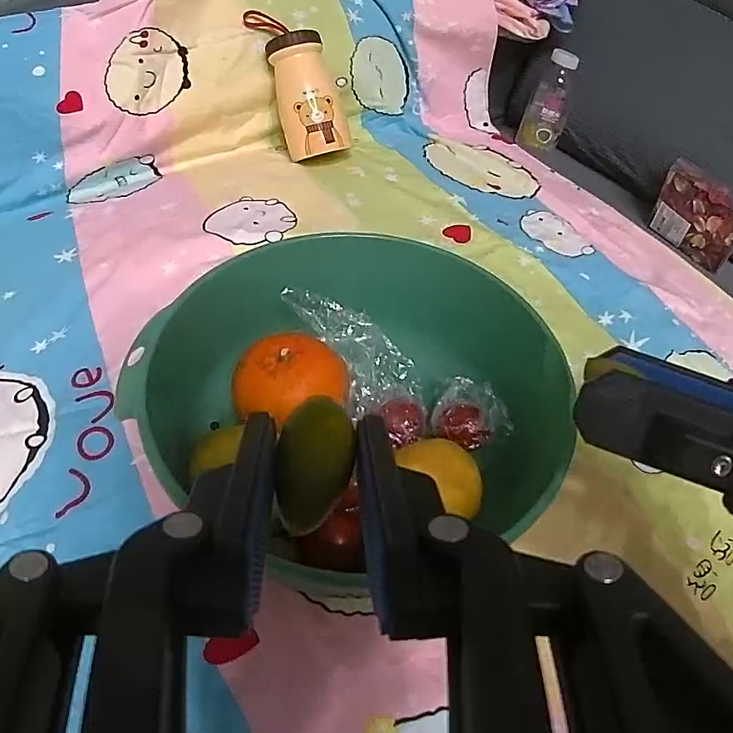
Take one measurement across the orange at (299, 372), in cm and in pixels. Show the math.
Physical span ≈ 6.1 cm
Edge pixels: (232, 397), (340, 357)
Span in the image = √((340 - 232)² + (397 - 357)²) = 115 px
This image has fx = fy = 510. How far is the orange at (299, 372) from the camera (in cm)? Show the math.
Depth = focal length · physical span / span in the image = 510 · 6.1 / 115 = 27.1 cm
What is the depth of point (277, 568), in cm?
16.1
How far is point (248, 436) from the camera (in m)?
0.108
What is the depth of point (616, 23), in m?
0.618
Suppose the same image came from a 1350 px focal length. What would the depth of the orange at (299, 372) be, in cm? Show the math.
Depth = focal length · physical span / span in the image = 1350 · 6.1 / 115 = 71.6 cm
